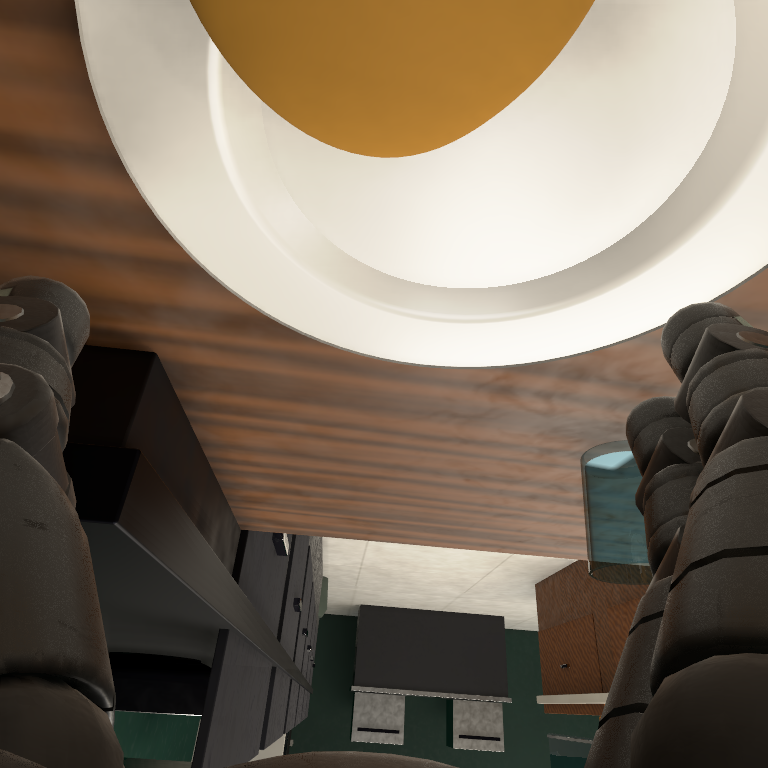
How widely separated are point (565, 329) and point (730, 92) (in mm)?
116

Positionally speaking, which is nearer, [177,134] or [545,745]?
[177,134]

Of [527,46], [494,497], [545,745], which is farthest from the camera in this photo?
[545,745]

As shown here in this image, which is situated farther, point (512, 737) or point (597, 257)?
point (512, 737)

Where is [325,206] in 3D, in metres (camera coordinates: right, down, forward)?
(-0.024, -0.074, 0.222)

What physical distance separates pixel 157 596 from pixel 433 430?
268 millimetres

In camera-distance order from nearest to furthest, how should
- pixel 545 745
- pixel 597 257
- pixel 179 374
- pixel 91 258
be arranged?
pixel 597 257, pixel 91 258, pixel 179 374, pixel 545 745

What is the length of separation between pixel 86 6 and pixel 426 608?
6198 millimetres

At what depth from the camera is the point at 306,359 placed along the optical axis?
0.331m

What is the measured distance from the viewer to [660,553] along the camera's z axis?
0.113 meters

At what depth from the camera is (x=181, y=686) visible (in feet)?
3.396

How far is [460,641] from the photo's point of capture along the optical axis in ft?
18.744

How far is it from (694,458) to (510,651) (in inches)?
290.16

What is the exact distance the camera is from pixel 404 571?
430.4 centimetres

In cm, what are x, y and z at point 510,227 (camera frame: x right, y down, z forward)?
(5.4, -6.6, 22.5)

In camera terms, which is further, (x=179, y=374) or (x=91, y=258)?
(x=179, y=374)

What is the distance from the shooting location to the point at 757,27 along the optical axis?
15.3 centimetres

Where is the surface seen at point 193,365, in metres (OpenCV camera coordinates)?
(-0.124, -0.012, 0.346)

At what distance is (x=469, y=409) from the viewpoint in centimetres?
37.2

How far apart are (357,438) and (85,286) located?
21.9 centimetres

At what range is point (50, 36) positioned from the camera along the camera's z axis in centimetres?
17.6

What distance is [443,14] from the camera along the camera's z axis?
0.336 feet

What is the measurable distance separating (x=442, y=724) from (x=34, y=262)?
279.48 inches
